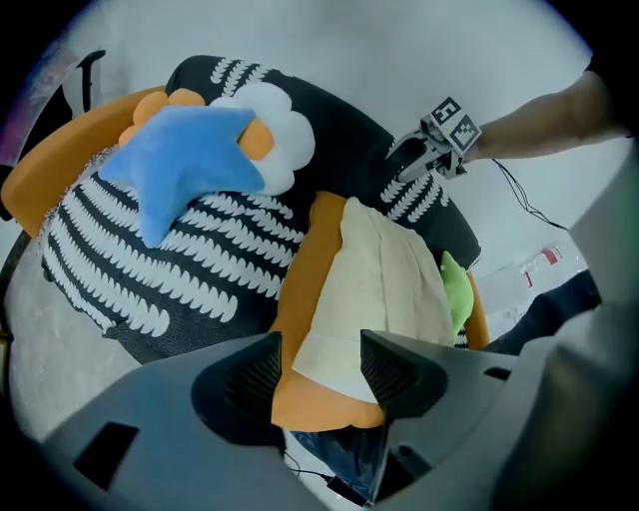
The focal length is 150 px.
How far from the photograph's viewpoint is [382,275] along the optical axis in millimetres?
224

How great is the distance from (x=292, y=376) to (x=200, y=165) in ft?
1.112

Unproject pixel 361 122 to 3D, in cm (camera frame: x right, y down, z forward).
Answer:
(11.7, -38.7, 34.0)

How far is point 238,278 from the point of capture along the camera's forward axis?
23.6 cm

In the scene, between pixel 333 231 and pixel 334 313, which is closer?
pixel 334 313

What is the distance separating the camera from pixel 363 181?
435mm

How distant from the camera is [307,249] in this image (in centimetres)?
25.4

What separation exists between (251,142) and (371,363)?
1.520 feet

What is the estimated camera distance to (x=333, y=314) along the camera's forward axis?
0.170m

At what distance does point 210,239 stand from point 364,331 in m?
0.262

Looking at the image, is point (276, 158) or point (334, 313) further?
point (276, 158)

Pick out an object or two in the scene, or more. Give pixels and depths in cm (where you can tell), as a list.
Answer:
- orange cushion [301, 300]: 19.2 cm
- blue star pillow [185, 165]
- white flower cushion [281, 131]: 30.7 cm
- black-and-white sofa [131, 270]

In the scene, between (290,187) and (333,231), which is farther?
(290,187)

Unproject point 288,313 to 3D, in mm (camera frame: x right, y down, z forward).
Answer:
(-42, 73, 184)

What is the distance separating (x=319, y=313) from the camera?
0.564 feet

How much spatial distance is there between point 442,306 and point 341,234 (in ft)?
0.761

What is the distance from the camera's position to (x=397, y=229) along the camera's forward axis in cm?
34.8

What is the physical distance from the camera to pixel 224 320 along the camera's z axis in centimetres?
20.1
